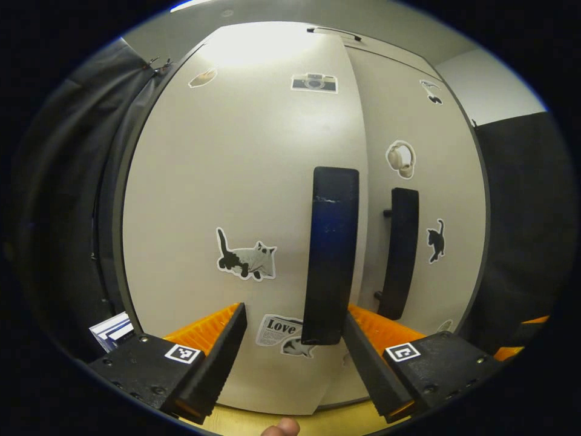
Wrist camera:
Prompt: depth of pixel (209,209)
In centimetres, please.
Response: approx. 14.7 cm

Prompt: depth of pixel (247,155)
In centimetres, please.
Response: approx. 14.9 cm

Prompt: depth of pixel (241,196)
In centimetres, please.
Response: approx. 14.7 cm

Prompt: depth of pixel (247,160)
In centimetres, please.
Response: approx. 14.9 cm

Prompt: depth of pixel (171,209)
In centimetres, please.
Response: approx. 14.8 cm

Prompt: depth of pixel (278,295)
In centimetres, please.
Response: approx. 14.2 cm

